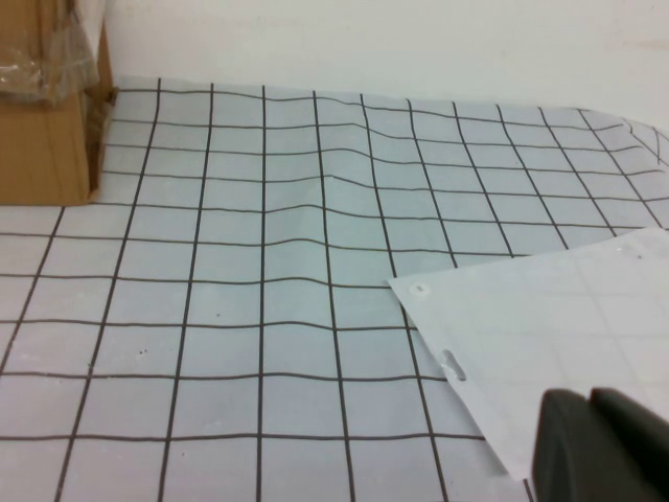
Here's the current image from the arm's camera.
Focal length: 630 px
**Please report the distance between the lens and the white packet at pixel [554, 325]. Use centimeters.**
45

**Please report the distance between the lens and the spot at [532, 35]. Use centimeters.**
64

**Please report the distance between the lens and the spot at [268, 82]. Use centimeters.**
63

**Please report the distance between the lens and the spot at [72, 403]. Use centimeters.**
35

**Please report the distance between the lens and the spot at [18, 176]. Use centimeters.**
45

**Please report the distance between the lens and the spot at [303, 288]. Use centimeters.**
45

